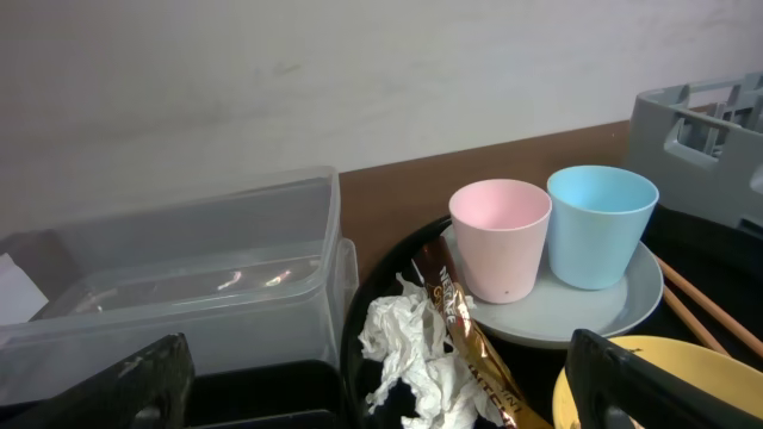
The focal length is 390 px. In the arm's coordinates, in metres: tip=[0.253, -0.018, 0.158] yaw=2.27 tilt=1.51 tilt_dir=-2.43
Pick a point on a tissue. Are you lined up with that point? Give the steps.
Tissue: pixel (405, 350)
Going straight down, the gripper lands: below the picture
Gap right in the picture ≈ -0.003 m
Gap up in the picture ≈ 0.119 m
Picture right, in the arm's axes = (cos(yaw), sin(yaw)) = (cos(2.27), sin(2.27)) = (-0.644, 0.765)
Picture up, in the arm's axes = (-sin(yaw), cos(yaw)) = (-0.765, -0.644)
Move = gap right · picture right + gap up · picture up = -0.003 · (-0.644, 0.765) + 0.119 · (-0.765, -0.644) = (-0.089, -0.079) m
Goal = tip + move = (0.253, -0.018) + (-0.089, -0.079) = (0.164, -0.097) m
Distance to move = √((-0.089)² + (-0.079)²) = 0.119 m
Lined up (within 0.02 m)? 0.119 ≥ 0.02, so no
